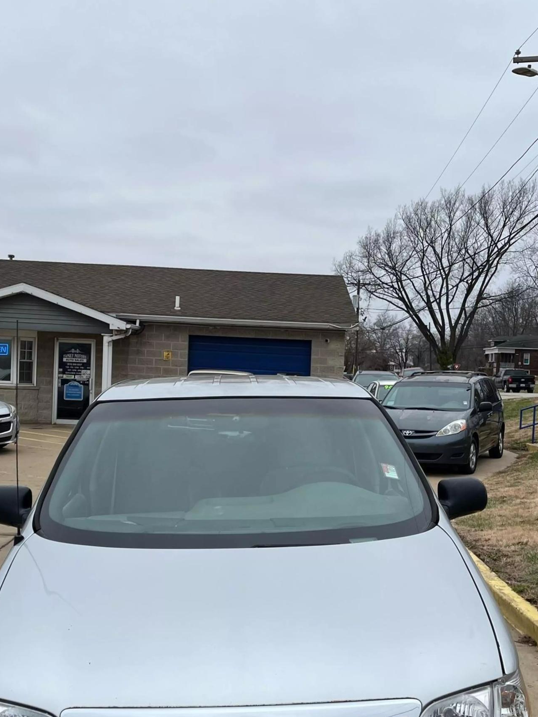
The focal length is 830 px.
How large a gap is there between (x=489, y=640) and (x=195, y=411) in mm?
1804

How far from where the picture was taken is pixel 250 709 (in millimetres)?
2072

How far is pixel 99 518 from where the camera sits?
10.8ft

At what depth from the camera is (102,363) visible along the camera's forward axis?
2221cm

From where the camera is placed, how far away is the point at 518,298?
69969mm

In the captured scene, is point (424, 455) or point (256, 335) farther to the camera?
point (256, 335)

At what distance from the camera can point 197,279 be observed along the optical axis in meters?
25.8

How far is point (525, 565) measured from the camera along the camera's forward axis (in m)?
6.85

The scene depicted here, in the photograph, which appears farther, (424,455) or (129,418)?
(424,455)

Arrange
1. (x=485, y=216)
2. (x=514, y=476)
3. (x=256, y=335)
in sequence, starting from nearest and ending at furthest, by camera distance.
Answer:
(x=514, y=476), (x=256, y=335), (x=485, y=216)

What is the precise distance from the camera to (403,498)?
3.44 meters

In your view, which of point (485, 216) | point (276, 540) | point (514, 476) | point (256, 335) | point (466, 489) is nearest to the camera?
point (276, 540)

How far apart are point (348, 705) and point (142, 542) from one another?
3.70ft

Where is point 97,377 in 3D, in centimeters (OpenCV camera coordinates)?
(-457, 52, 2225)

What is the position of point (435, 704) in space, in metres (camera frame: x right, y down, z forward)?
(0.44, 0.92, 2.18)

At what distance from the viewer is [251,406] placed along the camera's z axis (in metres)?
3.87

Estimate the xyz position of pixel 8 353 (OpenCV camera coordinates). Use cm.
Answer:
(-685, -13, 2194)

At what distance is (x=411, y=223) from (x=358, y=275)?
4.92 metres

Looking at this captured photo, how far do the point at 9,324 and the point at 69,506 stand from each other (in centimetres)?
1861

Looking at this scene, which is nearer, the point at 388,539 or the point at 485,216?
the point at 388,539

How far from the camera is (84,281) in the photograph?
25.0 meters

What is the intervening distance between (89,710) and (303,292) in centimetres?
2277

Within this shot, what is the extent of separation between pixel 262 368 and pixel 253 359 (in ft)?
1.36
